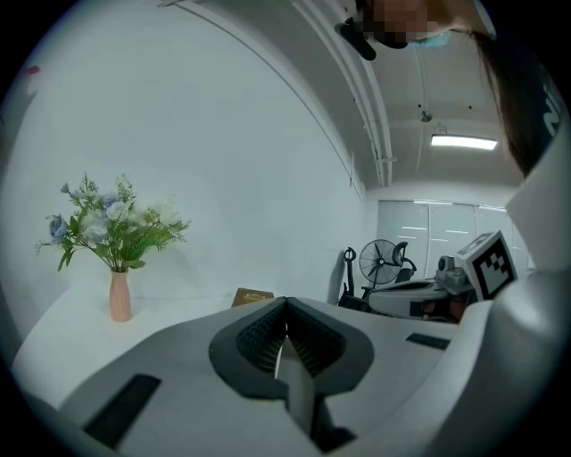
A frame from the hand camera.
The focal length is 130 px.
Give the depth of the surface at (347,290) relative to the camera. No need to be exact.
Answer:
It's 158 centimetres away.
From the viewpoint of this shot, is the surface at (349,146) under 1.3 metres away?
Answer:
no
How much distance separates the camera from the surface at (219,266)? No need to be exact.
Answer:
The surface at (219,266) sits about 51 centimetres away.
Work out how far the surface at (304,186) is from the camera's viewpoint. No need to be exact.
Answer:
The depth is 94 centimetres.
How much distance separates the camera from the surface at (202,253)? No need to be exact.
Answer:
The surface at (202,253) sits about 46 centimetres away.
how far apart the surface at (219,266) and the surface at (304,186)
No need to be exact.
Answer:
My estimate is 75 centimetres.
